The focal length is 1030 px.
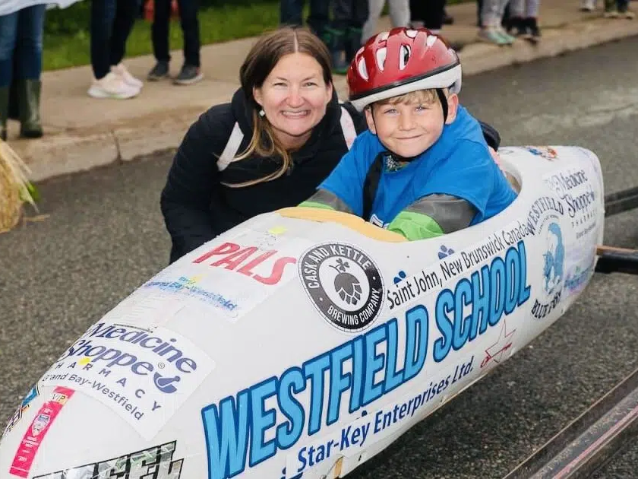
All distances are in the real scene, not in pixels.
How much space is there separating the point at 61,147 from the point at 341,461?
4.75 meters

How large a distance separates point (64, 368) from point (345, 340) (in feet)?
2.18

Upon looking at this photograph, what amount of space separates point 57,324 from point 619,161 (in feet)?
13.2

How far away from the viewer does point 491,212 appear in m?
3.23

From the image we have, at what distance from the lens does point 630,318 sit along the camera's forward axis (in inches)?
172

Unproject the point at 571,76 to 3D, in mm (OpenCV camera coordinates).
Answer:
(2427, -1566, 9955)

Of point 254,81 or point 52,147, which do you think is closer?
point 254,81

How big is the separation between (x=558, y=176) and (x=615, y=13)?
31.8 ft

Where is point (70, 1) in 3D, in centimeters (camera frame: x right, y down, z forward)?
(-160, -153, 661)

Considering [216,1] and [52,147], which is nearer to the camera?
[52,147]

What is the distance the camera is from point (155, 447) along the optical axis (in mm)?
2154

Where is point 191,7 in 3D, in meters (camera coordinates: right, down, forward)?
(-1.03, -1.87, 8.30)

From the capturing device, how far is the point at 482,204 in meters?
3.06

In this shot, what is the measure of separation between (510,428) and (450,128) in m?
1.04

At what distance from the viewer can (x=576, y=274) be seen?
142 inches

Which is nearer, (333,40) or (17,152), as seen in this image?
(17,152)

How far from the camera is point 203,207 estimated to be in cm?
389

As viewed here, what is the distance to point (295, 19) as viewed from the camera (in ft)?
28.1

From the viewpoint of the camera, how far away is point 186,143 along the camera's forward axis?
12.2ft

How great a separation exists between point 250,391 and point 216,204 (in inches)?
68.1

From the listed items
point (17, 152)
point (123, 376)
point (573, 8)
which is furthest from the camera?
point (573, 8)

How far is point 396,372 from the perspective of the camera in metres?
2.65

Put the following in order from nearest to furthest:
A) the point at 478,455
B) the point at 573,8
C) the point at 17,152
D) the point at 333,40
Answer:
the point at 478,455, the point at 17,152, the point at 333,40, the point at 573,8
